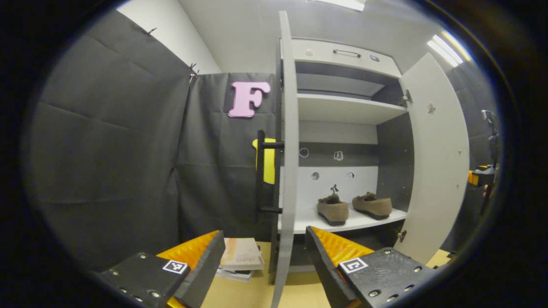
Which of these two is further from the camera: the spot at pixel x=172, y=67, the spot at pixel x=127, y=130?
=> the spot at pixel x=172, y=67
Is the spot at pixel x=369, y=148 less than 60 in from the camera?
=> yes
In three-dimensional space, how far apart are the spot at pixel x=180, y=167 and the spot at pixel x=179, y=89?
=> 26.3 in
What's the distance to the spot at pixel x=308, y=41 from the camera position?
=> 18.8 in
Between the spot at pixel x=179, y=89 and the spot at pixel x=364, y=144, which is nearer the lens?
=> the spot at pixel x=364, y=144
